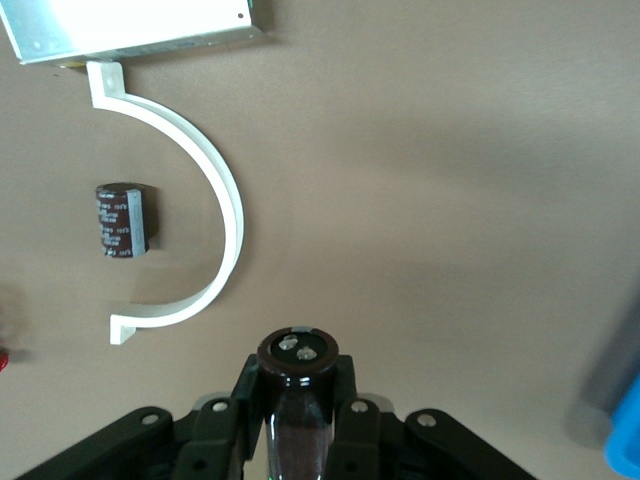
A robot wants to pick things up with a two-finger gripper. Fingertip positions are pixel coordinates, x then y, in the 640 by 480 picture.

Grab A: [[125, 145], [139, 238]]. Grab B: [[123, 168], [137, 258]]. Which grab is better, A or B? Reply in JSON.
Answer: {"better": "B", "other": "finger_hits_object"}

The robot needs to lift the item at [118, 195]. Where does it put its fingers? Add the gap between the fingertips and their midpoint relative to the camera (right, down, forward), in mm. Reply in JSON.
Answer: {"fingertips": [[94, 210], [169, 217]], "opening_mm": 53, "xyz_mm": [-134, -21, 270]}

